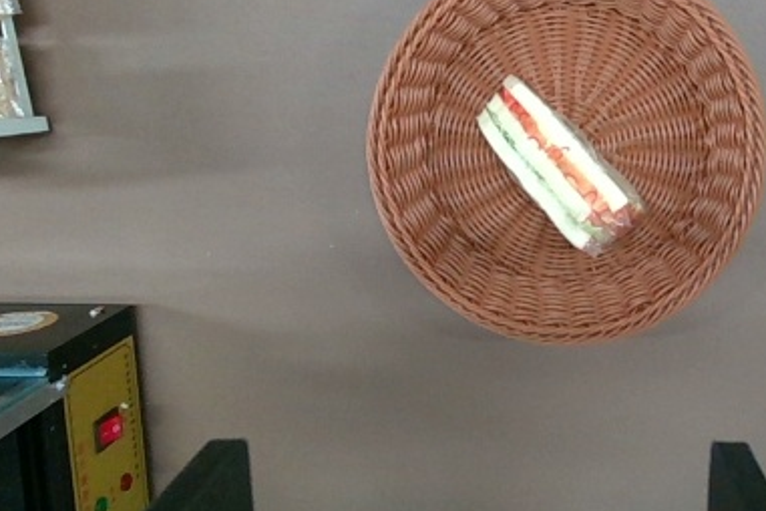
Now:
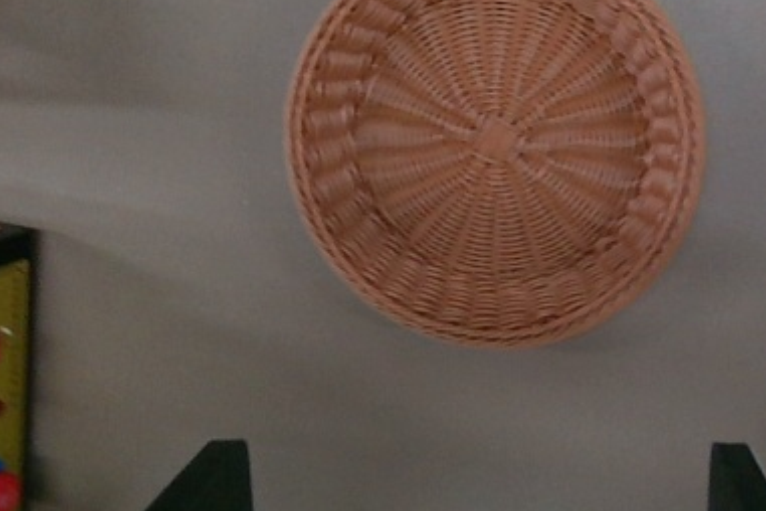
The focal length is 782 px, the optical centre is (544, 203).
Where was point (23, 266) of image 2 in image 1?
[129, 342]
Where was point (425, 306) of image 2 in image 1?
[524, 314]
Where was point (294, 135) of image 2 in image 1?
[378, 173]
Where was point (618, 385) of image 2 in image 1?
[711, 359]
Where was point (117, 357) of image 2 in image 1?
[228, 414]
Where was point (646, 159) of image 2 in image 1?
[708, 141]
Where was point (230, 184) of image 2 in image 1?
[314, 230]
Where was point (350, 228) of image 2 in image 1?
[441, 252]
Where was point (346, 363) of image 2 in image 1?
[450, 382]
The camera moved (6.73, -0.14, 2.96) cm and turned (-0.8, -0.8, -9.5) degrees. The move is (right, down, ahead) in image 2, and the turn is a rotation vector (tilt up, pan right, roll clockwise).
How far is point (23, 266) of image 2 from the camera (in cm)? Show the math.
Same point in image 1: (129, 342)
Lens distortion: small
Corrected for the turn = (129, 342) rotated by (0.8, 0.8, 9.5) degrees = (127, 261)
Parallax in x = 127 - 23 = 104 px
Pixels from centre = 127 - 544 = -417 px
Depth = (focal length * move right - pixels from centre * move ahead) / parallax = (782 * 6.73 - (-417) * 2.96) / 104 = (5262.86 - (-1234.32)) / 104 = 6497.18 / 104 = 62.5 cm
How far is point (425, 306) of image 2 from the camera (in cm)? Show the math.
Same point in image 1: (524, 314)
Lens distortion: small
Corrected for the turn = (524, 314) rotated by (0.8, 0.8, 9.5) degrees = (518, 299)
Parallax in x = 518 - 425 = 93 px
Pixels from centre = 518 - 544 = -26 px
Depth = (focal length * move right - pixels from centre * move ahead) / parallax = (782 * 6.73 - (-26) * 2.96) / 93 = (5262.86 - (-76.96)) / 93 = 5339.82 / 93 = 57.4 cm
